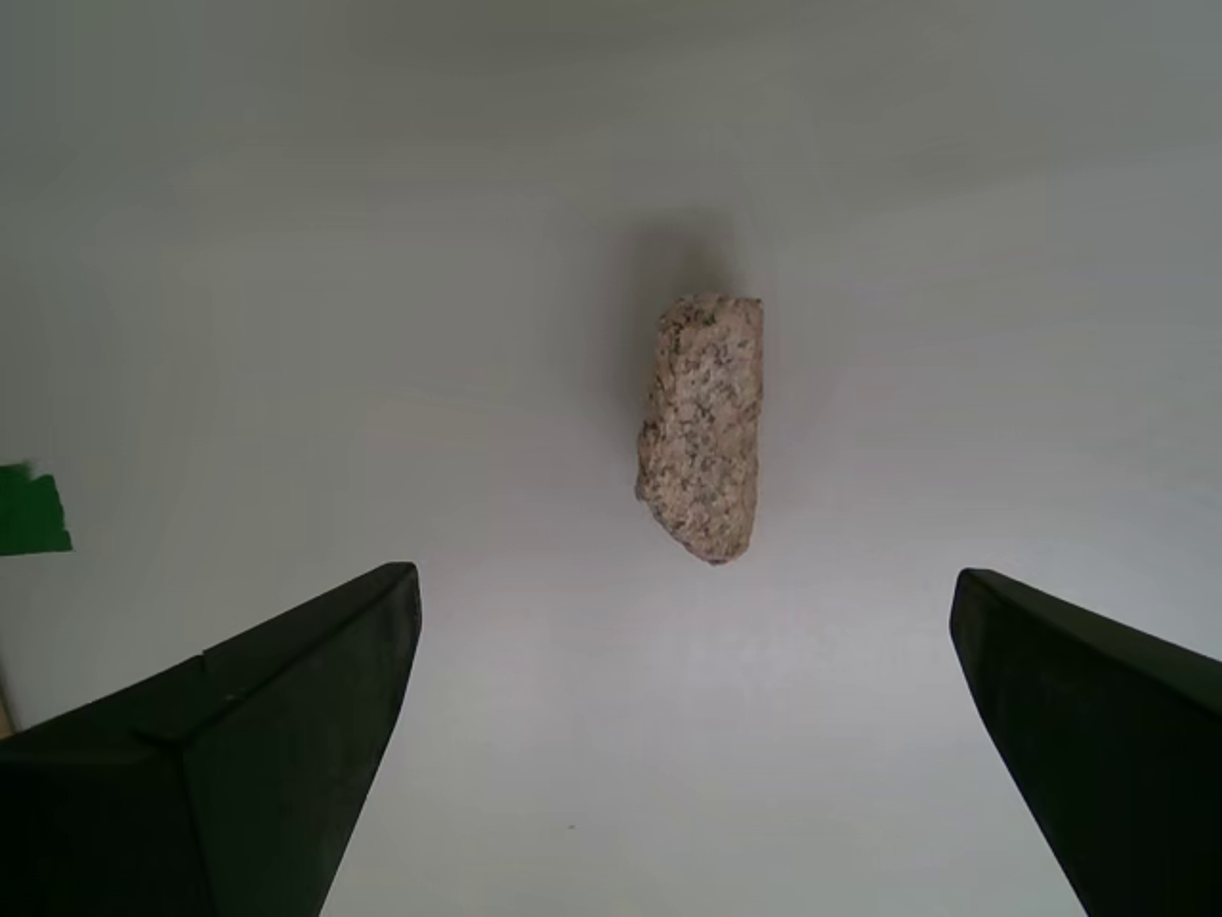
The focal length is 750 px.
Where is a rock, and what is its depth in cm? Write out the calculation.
Pixel: (697, 472)
Edge pixels: (693, 552), (706, 294)
Apparent span = √((706 − 693)² + (552 − 294)²) = 258 px
Real span ≈ 5.8 cm
Depth = focal length × real span / apparent span = 750 × 5.8 / 258 = 16.9 cm
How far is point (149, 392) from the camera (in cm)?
19.5
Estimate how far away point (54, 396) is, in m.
0.20
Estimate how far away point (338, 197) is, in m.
0.18
